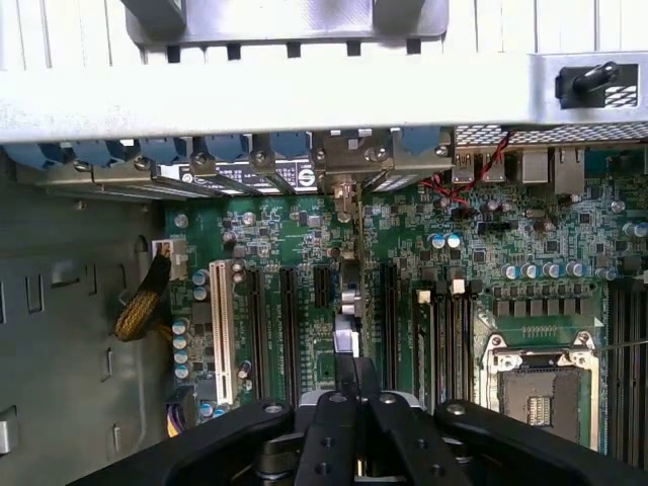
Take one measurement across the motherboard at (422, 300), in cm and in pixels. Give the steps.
Actual size ≈ 28.2 cm
Edge pixels: (171, 300), (623, 300)
Size in the image = 623 - 171 = 452 px
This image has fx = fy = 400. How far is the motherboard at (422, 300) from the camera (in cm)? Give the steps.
Depth = focal length × actual size / size in the image = 400 × 28.2 / 452 = 25.0 cm
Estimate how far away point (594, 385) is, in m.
0.25
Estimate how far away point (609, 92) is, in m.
0.09
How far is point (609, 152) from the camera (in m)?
0.23
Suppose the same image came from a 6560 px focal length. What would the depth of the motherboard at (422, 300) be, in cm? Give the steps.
Depth = focal length × actual size / size in the image = 6560 × 28.2 / 452 = 409.3 cm
